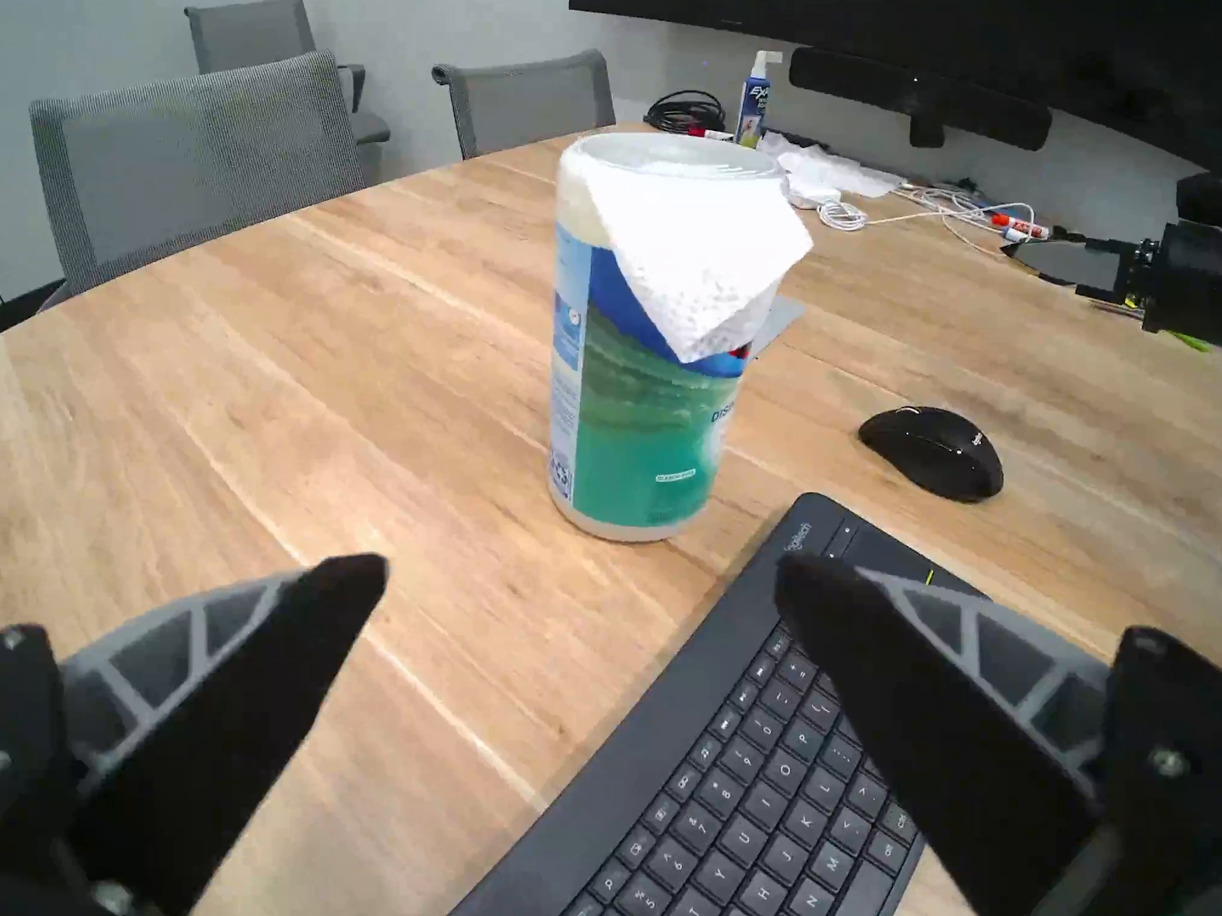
The black mouse is where the keyboard at (728, 855) has to end up. Which way does it move, left or right?
Answer:
Right.
Seen from the camera, does the black mouse appear farther or closer than the white disinfecting wipe?
Answer:
Farther.
Would carrying the black mouse to the keyboard at (728, 855) move it farther from the camera or closer to the camera?
Answer:
Closer.
